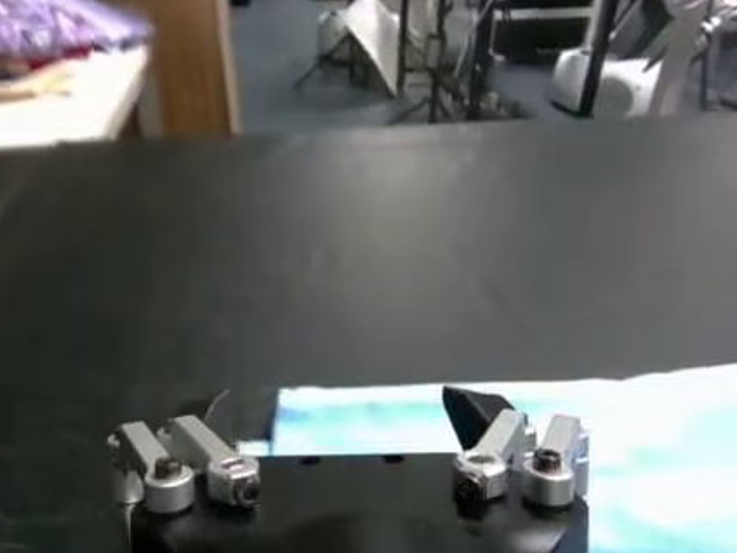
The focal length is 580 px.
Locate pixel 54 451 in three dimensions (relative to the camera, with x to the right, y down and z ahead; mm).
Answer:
(-140, 78, 243)

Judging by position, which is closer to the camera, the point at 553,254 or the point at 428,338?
the point at 428,338

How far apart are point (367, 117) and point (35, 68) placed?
2.280 meters

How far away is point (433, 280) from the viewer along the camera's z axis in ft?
1.198

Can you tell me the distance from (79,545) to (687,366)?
0.299 meters

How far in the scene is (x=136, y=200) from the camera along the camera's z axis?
1.436ft

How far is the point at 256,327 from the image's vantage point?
319mm

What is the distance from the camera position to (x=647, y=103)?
2.665 metres

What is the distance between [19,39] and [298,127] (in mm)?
2131

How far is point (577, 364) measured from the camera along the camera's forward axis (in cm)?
30.9

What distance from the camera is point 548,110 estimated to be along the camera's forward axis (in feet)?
9.586

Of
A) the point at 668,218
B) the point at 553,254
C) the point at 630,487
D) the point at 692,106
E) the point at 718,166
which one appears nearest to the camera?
the point at 630,487

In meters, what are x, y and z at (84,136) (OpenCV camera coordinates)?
(-0.297, -0.146, 0.572)

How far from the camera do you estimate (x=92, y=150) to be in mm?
512

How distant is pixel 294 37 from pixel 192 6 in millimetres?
3495

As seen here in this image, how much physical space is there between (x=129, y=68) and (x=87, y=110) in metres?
0.186

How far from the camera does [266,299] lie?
34.0cm

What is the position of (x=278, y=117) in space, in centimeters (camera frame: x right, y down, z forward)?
(-45.1, -79.5, 283.5)

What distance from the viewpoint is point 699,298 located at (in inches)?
14.22

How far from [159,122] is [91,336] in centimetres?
86.7

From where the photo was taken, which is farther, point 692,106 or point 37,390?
point 692,106

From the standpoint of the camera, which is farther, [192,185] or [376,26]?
[376,26]

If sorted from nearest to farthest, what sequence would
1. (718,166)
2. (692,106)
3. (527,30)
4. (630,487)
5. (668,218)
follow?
(630,487)
(668,218)
(718,166)
(692,106)
(527,30)
